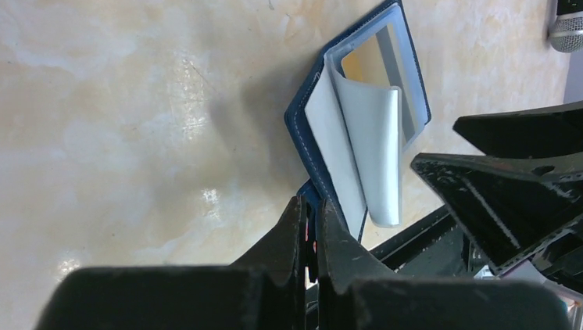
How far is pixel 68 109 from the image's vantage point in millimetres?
130

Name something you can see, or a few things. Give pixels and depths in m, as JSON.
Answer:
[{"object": "gold card", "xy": [363, 60], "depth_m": 0.215}, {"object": "grey leaf", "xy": [380, 156], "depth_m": 0.171}]

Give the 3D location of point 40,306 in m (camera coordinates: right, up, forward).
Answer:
(-0.098, -0.055, 0.136)

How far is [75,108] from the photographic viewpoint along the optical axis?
0.428 feet

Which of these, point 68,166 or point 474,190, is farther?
point 474,190

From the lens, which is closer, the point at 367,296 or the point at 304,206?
the point at 367,296

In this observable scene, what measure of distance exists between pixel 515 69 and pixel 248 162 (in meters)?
0.371

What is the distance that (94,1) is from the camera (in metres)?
0.128

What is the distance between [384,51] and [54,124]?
19.0cm

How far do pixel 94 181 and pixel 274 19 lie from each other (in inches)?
4.47

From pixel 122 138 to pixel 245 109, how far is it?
0.194 feet

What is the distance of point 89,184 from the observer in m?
0.138

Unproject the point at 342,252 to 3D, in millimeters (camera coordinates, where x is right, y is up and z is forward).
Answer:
(13, -22, 85)

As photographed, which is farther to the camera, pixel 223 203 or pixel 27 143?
pixel 223 203

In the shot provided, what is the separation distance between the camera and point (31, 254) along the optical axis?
131 millimetres

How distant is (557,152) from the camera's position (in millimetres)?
203

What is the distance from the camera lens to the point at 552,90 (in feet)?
1.610

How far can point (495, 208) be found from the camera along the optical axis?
7.03 inches
